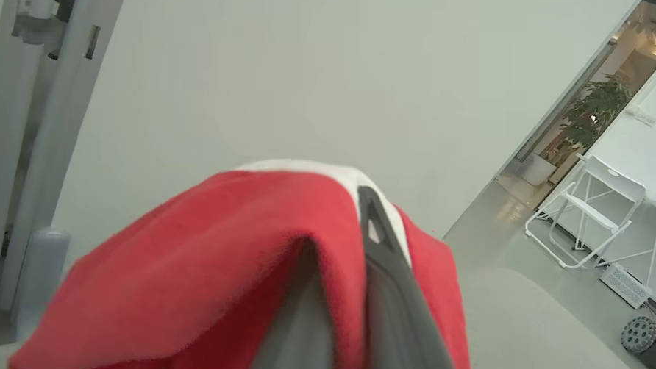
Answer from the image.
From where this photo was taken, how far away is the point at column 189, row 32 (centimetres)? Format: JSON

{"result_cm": 37.3}

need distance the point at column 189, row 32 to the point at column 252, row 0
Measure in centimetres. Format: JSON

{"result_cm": 7.6}

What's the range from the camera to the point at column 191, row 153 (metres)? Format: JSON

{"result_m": 0.465}

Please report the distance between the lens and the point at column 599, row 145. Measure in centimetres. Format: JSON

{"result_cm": 251.1}

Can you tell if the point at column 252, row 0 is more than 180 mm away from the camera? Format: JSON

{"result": true}

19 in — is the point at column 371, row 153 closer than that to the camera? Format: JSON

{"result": false}

